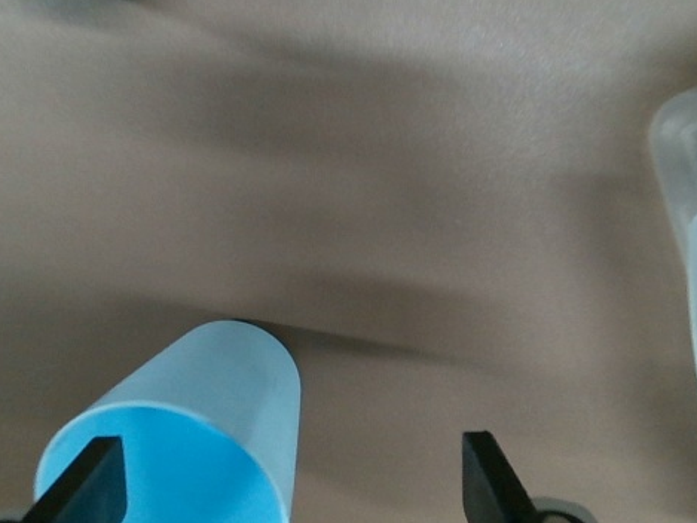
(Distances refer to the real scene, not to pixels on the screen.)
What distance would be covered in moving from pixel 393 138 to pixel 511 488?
0.13 metres

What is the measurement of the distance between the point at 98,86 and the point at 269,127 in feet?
0.23

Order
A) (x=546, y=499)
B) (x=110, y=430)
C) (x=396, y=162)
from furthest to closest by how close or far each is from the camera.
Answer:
(x=546, y=499), (x=396, y=162), (x=110, y=430)

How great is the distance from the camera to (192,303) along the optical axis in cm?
23.9

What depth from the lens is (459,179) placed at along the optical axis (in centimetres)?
21.6

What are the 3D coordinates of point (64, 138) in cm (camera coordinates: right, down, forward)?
(-11.3, -4.9, 22.3)

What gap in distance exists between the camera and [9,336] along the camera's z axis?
0.25 metres

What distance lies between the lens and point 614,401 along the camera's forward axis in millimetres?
237

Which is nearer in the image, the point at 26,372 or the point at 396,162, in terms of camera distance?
the point at 396,162

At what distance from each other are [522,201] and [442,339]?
0.06 meters

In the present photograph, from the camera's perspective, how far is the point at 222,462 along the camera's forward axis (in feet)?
0.74

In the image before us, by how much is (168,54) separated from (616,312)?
7.79 inches

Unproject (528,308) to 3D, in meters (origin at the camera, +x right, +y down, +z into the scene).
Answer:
(0.070, 0.018, 0.229)

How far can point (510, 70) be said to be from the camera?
0.20m

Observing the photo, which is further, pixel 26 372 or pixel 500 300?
pixel 26 372

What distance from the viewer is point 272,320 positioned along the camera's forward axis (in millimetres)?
239

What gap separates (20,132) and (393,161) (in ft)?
0.49

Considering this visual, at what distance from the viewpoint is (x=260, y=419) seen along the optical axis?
0.579 feet

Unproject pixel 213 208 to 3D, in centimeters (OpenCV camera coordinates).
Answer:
(-5.4, -2.1, 22.7)

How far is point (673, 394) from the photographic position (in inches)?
9.24

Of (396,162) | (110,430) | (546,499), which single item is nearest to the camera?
(110,430)

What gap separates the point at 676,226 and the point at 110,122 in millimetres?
219

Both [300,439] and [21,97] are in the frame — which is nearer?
[21,97]
